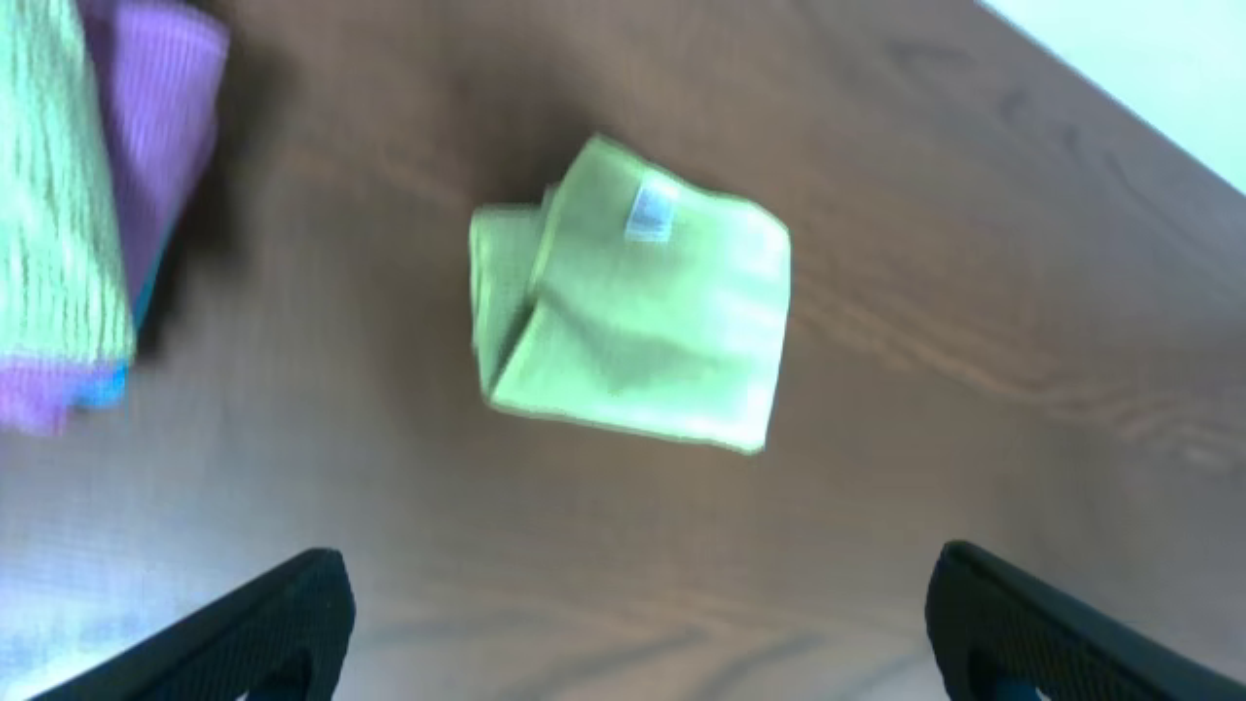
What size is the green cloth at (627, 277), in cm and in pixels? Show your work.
Physical size: about 12.5 cm
Edges: (603, 425), (647, 164)
Size in pixels = sqrt((647 - 603)^2 + (425 - 164)^2) = 265 px
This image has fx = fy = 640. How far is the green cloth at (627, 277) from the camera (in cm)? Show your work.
Depth = focal length * physical size / size in pixels = 640 * 12.5 / 265 = 30.2 cm
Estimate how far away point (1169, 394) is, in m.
0.60
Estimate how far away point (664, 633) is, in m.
0.33
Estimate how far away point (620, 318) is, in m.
0.29
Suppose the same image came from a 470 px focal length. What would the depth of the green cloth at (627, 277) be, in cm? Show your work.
Depth = focal length * physical size / size in pixels = 470 * 12.5 / 265 = 22.2 cm
